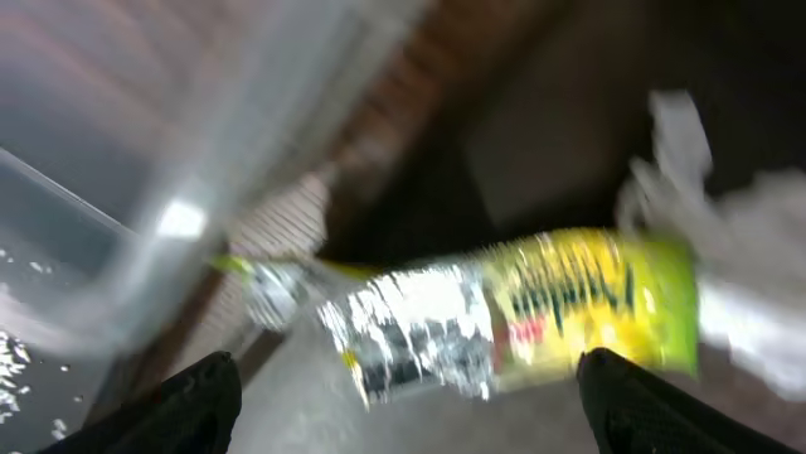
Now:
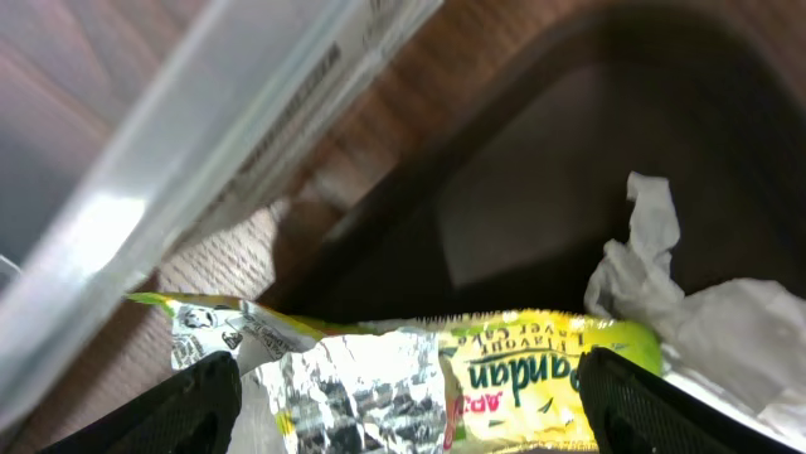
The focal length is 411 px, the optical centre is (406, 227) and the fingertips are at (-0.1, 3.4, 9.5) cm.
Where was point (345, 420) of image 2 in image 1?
[404, 357]
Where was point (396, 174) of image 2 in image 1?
[429, 125]
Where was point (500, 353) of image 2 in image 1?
[541, 285]
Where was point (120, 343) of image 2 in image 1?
[203, 302]
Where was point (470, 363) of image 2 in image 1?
[513, 296]
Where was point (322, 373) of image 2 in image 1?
[379, 312]
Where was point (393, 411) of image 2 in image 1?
[446, 347]
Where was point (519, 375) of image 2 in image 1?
[560, 304]
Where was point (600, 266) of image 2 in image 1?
[626, 183]
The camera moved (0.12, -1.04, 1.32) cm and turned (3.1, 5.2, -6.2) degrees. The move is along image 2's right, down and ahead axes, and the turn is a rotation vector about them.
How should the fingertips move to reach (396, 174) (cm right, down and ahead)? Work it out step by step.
In image 1: (429, 125)
Lens distortion: small
With the camera's turn undone = (429, 125) rotated by (-3.1, -5.2, 6.2) degrees = (401, 149)
Parallax in y = 149 - 174 = -25 px
Pixels from centre = 149 - 227 = -78 px
Depth = (focal length * move down - pixels from centre * move ahead) / parallax = (411 * (-1.04) - (-78) * 1.32) / (-25) = (-427.44 - (-102.96)) / (-25) = -324.48 / (-25) = 13.0 cm
Right of the camera = (x - centre x) * depth / focal length = (396 - 406) * 13.0 / 411 = -0.3 cm
Down from the camera = (y - centre y) * depth / focal length = (174 - 227) * 13.0 / 411 = -1.7 cm
From the fingertips = (right, down, depth) - fingertips = (-0.3, -1.7, 13.0) - (-0.1, 3.4, 9.5) = (-0.2, -5.1, 3.5) cm
Between the fingers? no
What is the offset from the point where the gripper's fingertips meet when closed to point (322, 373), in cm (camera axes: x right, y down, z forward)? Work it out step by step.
In image 1: (379, 312)
Lens distortion: small
With the camera's turn undone = (379, 312) rotated by (-3.1, -5.2, 6.2) degrees = (330, 331)
Parallax in y = 331 - 373 = -42 px
Pixels from centre = 331 - 227 = 104 px
Depth = (focal length * move down - pixels from centre * move ahead) / parallax = (411 * (-1.04) - 104 * 1.32) / (-42) = (-427.44 - 137.28) / (-42) = -564.72 / (-42) = 13.4 cm
Right of the camera = (x - centre x) * depth / focal length = (322 - 406) * 13.4 / 411 = -2.7 cm
Down from the camera = (y - centre y) * depth / focal length = (373 - 227) * 13.4 / 411 = 4.8 cm
From the fingertips = (right, down, depth) - fingertips = (-2.7, 4.8, 13.4) - (-0.1, 3.4, 9.5) = (-2.6, 1.4, 3.9) cm
Between the fingers? no
